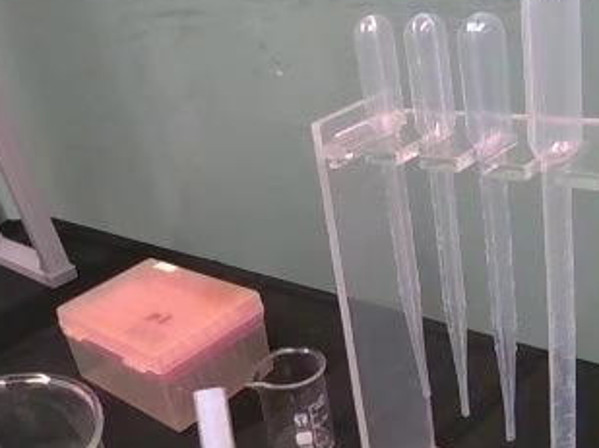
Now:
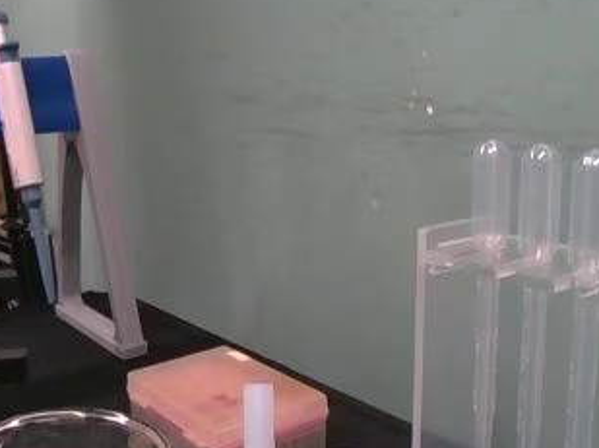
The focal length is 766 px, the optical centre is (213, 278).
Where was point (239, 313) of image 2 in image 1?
[160, 214]
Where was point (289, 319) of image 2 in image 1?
[217, 204]
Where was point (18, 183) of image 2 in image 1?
out of view
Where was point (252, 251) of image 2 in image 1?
[167, 143]
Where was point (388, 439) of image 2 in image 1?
[327, 318]
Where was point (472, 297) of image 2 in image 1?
[378, 183]
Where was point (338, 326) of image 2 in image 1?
[266, 203]
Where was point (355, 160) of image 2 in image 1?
[251, 30]
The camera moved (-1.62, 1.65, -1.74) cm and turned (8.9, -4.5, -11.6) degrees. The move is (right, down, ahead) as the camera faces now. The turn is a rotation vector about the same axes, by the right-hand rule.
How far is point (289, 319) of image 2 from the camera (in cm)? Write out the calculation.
Same point in image 1: (217, 204)
Lens distortion: small
Without the rotation = (217, 204) rotated by (-8.9, 4.5, 11.6) degrees = (280, 331)
Parallax in y = 331 - 319 = 12 px
Pixels from centre = 331 - 278 = 53 px
Depth = (focal length · move down - pixels from centre · move ahead) / parallax = (766 · 1.65 - 53 · (-1.74)) / 12 = (1263.9 - (-92.22)) / 12 = 1356.12 / 12 = 113.0 cm
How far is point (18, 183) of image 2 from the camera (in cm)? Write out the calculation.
Same point in image 1: out of view, so can't triangulate
Depth by eye ≈ 64.2 cm
